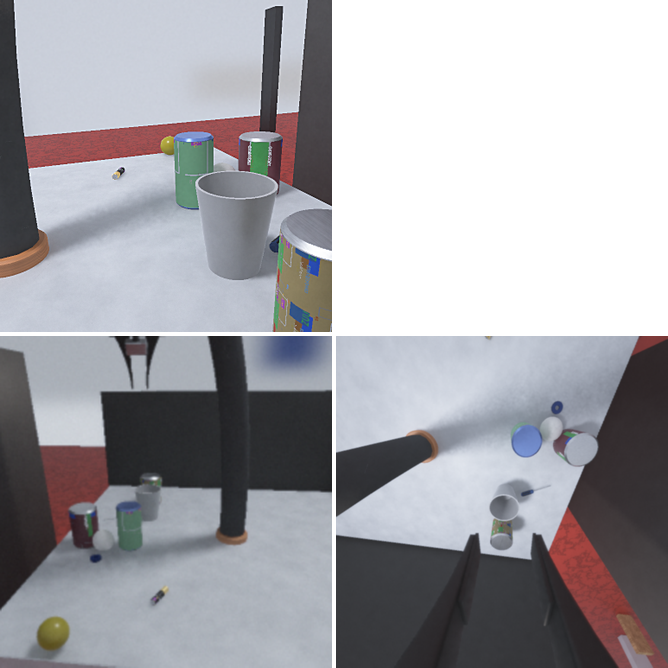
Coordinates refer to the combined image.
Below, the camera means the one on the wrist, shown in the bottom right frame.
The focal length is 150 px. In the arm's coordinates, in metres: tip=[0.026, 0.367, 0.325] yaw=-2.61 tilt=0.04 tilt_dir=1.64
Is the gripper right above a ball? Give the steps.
Ball: at (551, 428)
Spot straight below the gripper: (507, 439)
Offset right in the image ~ 0.107 m
Offset up in the image ~ 0.031 m
Image right, in the arm's axes = (cos(yaw), sin(yaw)) = (cos(-2.61), sin(-2.61)) = (-0.862, -0.507)
Image up, in the arm's axes = (-sin(yaw), cos(yaw)) = (0.507, -0.862)
Move = offset right * image right + offset up * image up = 0.107 * (-0.862, -0.507) + 0.031 * (0.507, -0.862) = (-0.077, -0.081) m
New position = tip + move = (0.026, 0.367) + (-0.077, -0.081) = (-0.051, 0.286) m
Distance to move = sqrt((-0.077)**2 + (-0.081)**2) = 0.112 m
Lined up (within 0.02 m)? 0.112 >= 0.02, so no
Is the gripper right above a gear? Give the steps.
Gear: at (559, 407)
Spot straight below the gripper: (507, 439)
Offset right in the image ~ 0.132 m
Offset up in the image ~ 0.077 m
Image right, in the arm's axes = (cos(yaw), sin(yaw)) = (cos(-2.61), sin(-2.61)) = (-0.862, -0.507)
Image up, in the arm's axes = (-sin(yaw), cos(yaw)) = (0.507, -0.862)
Move = offset right * image right + offset up * image up = 0.132 * (-0.862, -0.507) + 0.077 * (0.507, -0.862) = (-0.075, -0.133) m
New position = tip + move = (0.026, 0.367) + (-0.075, -0.133) = (-0.049, 0.234) m
Distance to move = sqrt((-0.075)**2 + (-0.133)**2) = 0.153 m
Lined up (within 0.02 m)? 0.153 >= 0.02, so no
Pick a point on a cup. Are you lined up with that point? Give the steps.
Cup: at (504, 503)
Spot straight below the gripper: (507, 439)
Offset right in the image ~ -0.011 m
Offset up in the image ~ -0.198 m
Image right, in the arm's axes = (cos(yaw), sin(yaw)) = (cos(-2.61), sin(-2.61)) = (-0.862, -0.507)
Image up, in the arm's axes = (-sin(yaw), cos(yaw)) = (0.507, -0.862)
Move = offset right * image right + offset up * image up = -0.011 * (-0.862, -0.507) + (-0.198) * (0.507, -0.862) = (-0.091, 0.176) m
New position = tip + move = (0.026, 0.367) + (-0.091, 0.176) = (-0.065, 0.543) m
Distance to move = sqrt((-0.091)**2 + 0.176**2) = 0.198 m
Lined up (within 0.02 m)? 0.198 >= 0.02, so no
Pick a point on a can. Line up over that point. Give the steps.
Can: at (525, 440)
Spot straight below the gripper: (507, 439)
Offset right in the image ~ 0.039 m
Offset up in the image ~ 0.015 m
Image right, in the arm's axes = (cos(yaw), sin(yaw)) = (cos(-2.61), sin(-2.61)) = (-0.862, -0.507)
Image up, in the arm's axes = (-sin(yaw), cos(yaw)) = (0.507, -0.862)
Move = offset right * image right + offset up * image up = 0.039 * (-0.862, -0.507) + 0.015 * (0.507, -0.862) = (-0.026, -0.033) m
New position = tip + move = (0.026, 0.367) + (-0.026, -0.033) = (0.000, 0.334) m
Distance to move = sqrt((-0.026)**2 + (-0.033)**2) = 0.042 m
Lined up before moving (within 0.02 m)? 0.042 >= 0.02, so no
